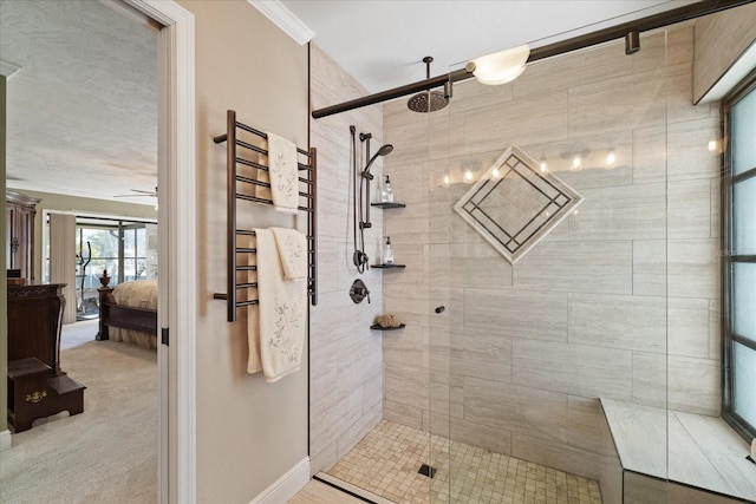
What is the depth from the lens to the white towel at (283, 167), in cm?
150.8
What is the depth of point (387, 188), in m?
2.533
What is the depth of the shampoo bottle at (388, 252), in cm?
255.9
